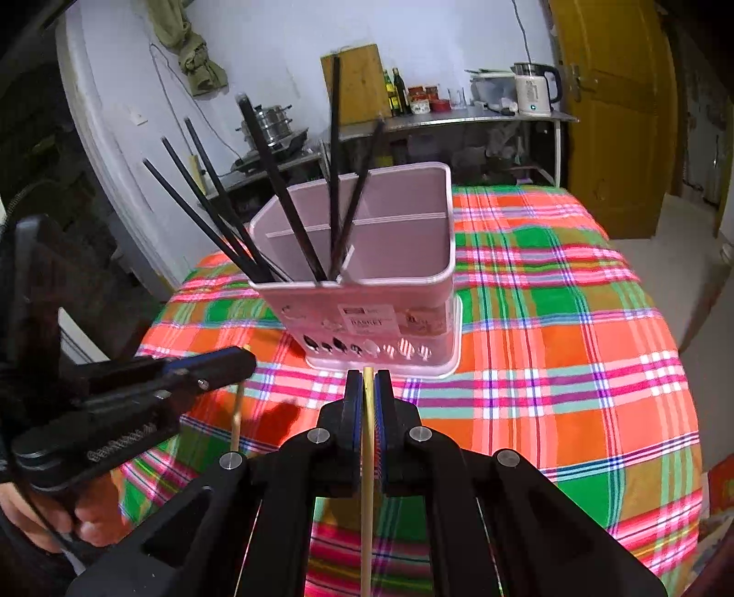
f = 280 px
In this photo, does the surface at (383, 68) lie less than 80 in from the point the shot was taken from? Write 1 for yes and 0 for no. 1
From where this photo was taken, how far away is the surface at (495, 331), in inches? 9.2 in.
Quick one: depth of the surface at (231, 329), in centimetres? 33.0 cm.
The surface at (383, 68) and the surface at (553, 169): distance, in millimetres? 980 mm or so.
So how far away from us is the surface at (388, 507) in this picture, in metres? 0.159 m.
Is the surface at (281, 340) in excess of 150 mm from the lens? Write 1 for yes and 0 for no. 1
